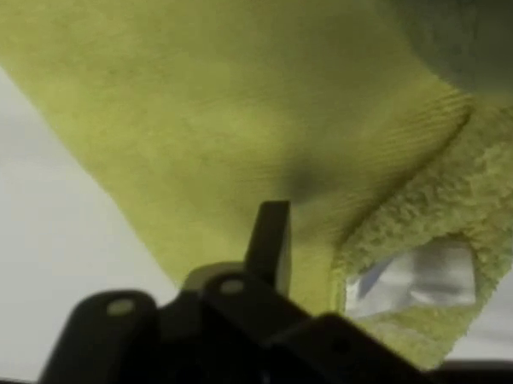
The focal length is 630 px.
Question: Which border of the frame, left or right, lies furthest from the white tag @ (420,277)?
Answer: left

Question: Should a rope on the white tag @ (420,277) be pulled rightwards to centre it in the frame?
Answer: no

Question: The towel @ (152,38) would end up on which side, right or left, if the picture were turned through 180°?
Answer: right

